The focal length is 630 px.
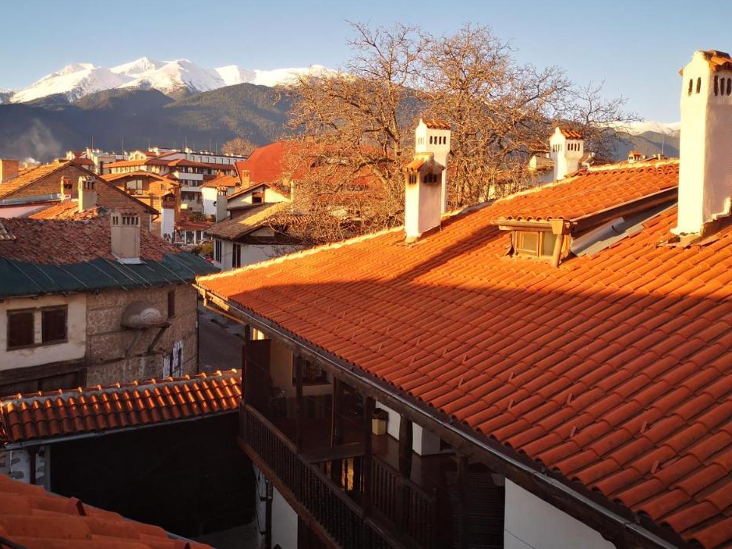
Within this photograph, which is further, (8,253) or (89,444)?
(8,253)

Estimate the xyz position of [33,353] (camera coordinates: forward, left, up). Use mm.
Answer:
(16870, 9090, -2163)

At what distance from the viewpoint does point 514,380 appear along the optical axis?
4.94 metres

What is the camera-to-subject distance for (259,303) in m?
9.17

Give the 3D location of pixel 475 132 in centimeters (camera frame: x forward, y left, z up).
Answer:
(2078, -356, 461)

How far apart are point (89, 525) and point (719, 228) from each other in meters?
5.80

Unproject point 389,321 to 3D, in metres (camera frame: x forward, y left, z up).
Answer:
(7.06, -0.25, -0.52)

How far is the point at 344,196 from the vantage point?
21.4 meters

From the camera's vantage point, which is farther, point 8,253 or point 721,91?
point 8,253

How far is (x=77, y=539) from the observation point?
269cm

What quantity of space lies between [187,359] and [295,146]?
8.27 metres

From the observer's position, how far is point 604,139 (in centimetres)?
2246

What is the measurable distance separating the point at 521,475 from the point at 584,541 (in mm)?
848

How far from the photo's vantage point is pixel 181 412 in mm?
10584

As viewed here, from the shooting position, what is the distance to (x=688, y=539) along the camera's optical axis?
9.31 feet

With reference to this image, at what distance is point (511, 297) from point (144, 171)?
221ft

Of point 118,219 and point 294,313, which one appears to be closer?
point 294,313

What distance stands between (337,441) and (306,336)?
8.11 feet

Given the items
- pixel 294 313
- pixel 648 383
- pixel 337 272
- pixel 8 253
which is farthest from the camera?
pixel 8 253

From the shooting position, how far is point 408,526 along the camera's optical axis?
6417 millimetres

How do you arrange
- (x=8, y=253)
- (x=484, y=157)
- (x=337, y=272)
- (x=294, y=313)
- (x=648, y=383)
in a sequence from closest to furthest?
(x=648, y=383)
(x=294, y=313)
(x=337, y=272)
(x=8, y=253)
(x=484, y=157)

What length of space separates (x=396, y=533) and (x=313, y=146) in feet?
55.0

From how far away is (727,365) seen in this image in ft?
13.5
